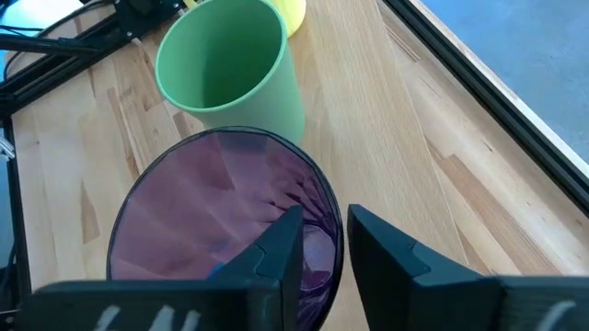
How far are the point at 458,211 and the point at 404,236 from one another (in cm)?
34.2

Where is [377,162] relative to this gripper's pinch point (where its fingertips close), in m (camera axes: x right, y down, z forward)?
(0.056, -0.022, 0.151)

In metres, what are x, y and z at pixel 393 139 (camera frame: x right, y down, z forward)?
(0.082, -0.024, 0.264)

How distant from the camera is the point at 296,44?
12.54 inches

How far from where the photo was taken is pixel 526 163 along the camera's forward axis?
370mm

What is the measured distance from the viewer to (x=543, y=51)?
4.142ft

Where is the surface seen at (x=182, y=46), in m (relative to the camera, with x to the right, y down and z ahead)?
(-0.080, -0.082, 0.202)

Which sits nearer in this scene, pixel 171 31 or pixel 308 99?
pixel 171 31

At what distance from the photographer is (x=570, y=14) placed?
1288 mm

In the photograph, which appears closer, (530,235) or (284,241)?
(284,241)

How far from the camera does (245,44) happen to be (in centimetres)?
22.2

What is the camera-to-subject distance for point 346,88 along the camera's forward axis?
290 millimetres

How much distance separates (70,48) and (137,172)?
29.3 cm

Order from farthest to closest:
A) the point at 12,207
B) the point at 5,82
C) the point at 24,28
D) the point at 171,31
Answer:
1. the point at 24,28
2. the point at 5,82
3. the point at 12,207
4. the point at 171,31

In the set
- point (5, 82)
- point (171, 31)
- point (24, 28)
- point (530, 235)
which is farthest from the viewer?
point (24, 28)

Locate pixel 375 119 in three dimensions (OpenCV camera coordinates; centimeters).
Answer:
(6.9, -4.4, 27.3)

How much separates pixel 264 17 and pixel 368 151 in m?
0.139

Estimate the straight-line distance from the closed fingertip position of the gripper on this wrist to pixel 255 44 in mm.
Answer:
161

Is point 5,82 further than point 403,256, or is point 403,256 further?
point 5,82

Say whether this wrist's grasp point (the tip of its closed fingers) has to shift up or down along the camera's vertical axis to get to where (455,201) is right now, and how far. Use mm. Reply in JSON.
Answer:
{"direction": "down", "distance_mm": 26}

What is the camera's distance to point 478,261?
0.350m

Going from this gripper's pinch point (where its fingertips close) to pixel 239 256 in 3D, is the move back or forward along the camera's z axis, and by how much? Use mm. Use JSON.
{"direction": "back", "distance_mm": 42}

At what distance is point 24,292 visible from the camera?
46.5cm

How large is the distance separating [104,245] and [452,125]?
1.795 feet

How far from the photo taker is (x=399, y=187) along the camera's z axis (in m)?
0.250

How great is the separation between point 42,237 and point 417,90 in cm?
64.6
